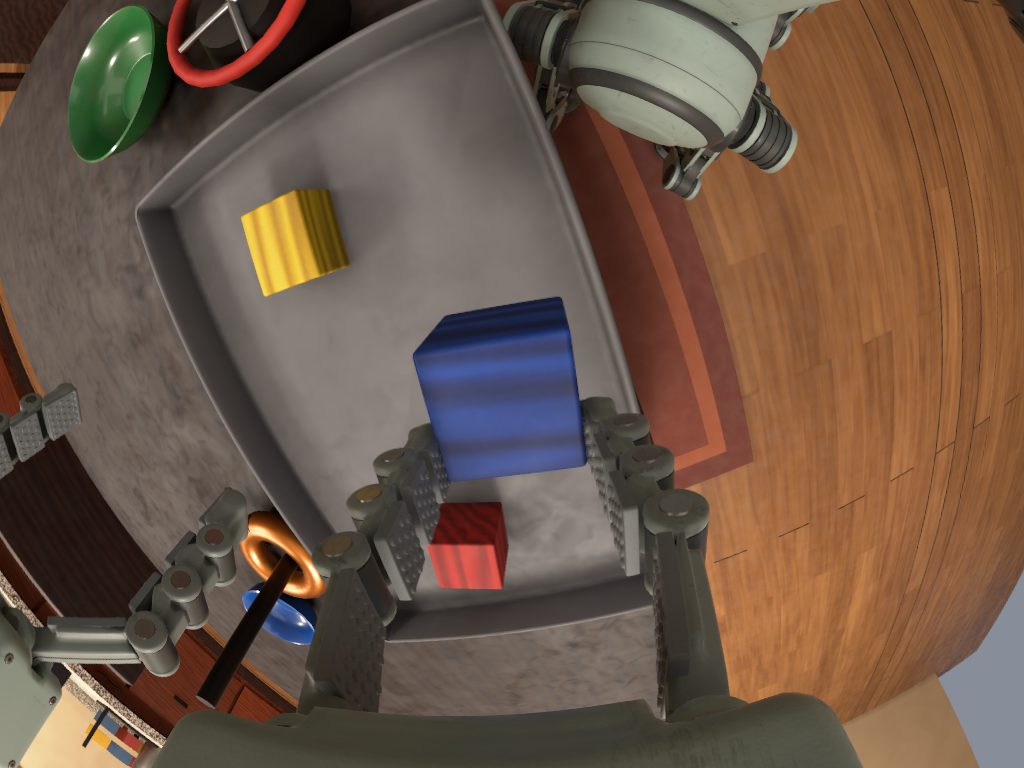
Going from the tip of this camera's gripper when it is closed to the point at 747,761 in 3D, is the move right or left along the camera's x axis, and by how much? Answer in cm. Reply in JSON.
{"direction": "right", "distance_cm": 2.1}

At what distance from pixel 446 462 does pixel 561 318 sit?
6.5 centimetres

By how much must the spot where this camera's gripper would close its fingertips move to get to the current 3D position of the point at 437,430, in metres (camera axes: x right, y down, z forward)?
(-0.026, -0.010, 0.001)

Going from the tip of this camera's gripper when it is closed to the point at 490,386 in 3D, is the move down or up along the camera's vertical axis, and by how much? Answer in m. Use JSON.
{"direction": "up", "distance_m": 0.026}

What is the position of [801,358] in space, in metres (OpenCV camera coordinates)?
(0.821, -0.072, 1.036)

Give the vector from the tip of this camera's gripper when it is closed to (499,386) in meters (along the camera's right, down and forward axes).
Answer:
(-0.005, -0.026, -0.007)

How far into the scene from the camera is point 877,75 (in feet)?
2.217

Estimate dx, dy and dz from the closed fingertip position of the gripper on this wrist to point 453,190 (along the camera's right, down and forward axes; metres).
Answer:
(-0.040, -0.156, 0.121)

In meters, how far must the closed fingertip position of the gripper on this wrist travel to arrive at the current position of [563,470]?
0.208

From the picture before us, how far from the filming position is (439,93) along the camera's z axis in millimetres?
241

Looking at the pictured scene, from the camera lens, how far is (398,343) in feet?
1.033

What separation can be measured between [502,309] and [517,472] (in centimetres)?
6.5

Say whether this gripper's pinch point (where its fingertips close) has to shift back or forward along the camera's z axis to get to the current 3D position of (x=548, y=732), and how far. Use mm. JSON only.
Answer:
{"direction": "back", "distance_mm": 111}

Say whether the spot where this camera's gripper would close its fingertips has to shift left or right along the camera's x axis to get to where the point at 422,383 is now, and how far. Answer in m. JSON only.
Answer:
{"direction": "left", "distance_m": 0.030}

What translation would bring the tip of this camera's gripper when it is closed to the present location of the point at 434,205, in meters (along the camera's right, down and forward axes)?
(-0.053, -0.147, 0.126)

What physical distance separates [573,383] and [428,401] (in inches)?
1.92

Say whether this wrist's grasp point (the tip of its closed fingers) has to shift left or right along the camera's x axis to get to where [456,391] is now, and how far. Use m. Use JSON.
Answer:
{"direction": "left", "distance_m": 0.019}

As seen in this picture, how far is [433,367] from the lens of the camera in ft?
0.457

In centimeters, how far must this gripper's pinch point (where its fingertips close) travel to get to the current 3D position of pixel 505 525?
24.9

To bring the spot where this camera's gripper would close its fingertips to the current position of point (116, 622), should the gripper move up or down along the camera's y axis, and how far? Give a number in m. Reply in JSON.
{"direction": "down", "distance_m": 0.049}
